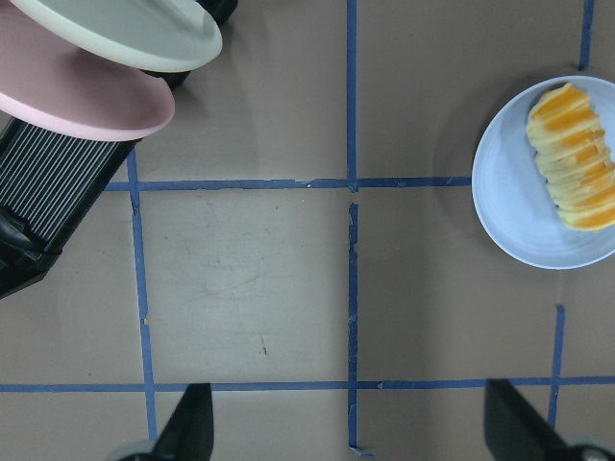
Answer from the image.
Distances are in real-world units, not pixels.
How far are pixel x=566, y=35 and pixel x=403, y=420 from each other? approx. 468 millimeters
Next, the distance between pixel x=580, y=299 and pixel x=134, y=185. approx. 523 millimeters
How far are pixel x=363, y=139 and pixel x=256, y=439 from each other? approx. 380 millimeters
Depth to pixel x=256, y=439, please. approx. 543 millimeters
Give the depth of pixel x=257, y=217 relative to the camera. approx. 496 millimeters
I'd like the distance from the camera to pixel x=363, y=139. approx. 481 millimeters
